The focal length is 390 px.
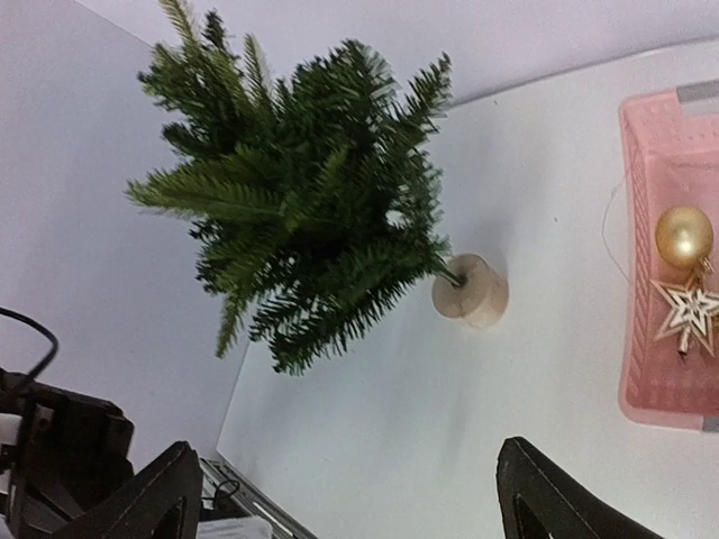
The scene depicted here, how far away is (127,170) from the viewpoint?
2.059ft

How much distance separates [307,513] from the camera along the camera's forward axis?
0.475 meters

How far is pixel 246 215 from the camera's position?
204 millimetres

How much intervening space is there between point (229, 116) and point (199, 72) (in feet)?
0.131

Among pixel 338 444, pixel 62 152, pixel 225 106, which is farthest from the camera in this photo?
pixel 62 152

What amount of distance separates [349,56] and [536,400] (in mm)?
336

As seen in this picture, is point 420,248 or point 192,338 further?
point 192,338

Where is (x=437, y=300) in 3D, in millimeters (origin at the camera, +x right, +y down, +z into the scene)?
(94, 33, 415)

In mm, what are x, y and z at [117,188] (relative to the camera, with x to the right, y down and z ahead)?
(-433, -152, 615)

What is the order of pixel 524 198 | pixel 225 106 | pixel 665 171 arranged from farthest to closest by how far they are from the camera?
pixel 524 198, pixel 665 171, pixel 225 106

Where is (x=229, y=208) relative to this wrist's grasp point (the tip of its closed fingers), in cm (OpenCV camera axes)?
(-6.3, -8.4, 10.0)

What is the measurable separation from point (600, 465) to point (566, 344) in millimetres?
123

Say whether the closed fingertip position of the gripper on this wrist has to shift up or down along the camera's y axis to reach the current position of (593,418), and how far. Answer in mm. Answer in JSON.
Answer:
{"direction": "down", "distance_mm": 81}

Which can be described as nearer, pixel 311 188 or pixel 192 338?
pixel 311 188

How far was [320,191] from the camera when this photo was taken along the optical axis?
189 millimetres

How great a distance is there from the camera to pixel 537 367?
0.347 metres

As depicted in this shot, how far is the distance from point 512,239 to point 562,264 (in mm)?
74

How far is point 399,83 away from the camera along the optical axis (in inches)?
24.56

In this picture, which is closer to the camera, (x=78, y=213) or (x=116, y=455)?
(x=116, y=455)

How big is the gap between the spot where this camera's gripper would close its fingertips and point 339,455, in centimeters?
43.7

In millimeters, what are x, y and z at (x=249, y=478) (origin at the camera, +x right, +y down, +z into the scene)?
(-180, 370, 601)

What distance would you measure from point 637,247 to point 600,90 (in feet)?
0.923

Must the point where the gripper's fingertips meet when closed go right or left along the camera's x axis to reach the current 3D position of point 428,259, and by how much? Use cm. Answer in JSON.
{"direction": "right", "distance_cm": 5.8}

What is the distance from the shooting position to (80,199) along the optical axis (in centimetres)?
56.8

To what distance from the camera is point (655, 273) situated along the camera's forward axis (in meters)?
0.285

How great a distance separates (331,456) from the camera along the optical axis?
1.618 feet

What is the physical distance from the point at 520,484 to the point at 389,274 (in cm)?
20.7
